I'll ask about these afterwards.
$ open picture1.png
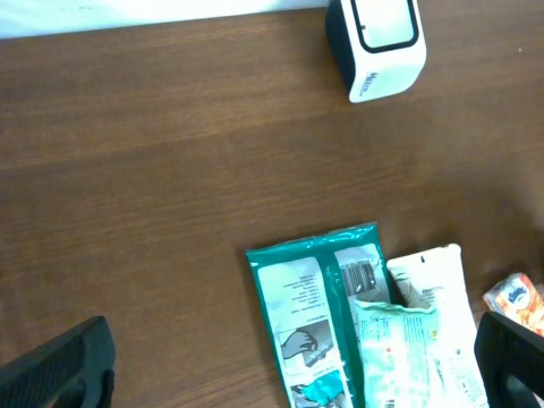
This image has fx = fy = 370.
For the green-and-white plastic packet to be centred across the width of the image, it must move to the left.
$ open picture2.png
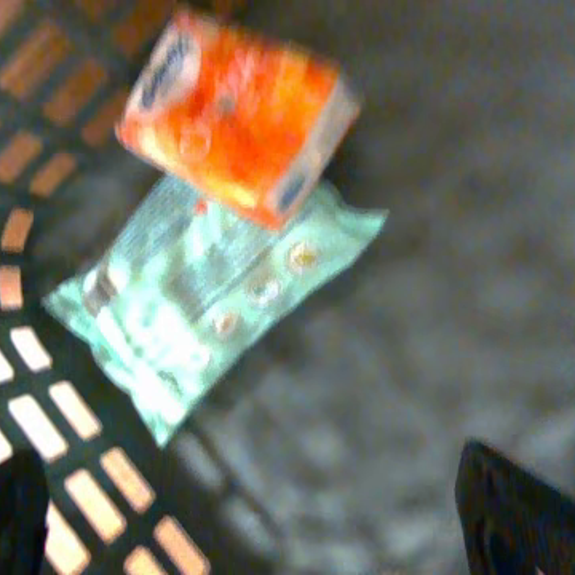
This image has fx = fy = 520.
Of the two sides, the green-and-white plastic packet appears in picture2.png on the left.
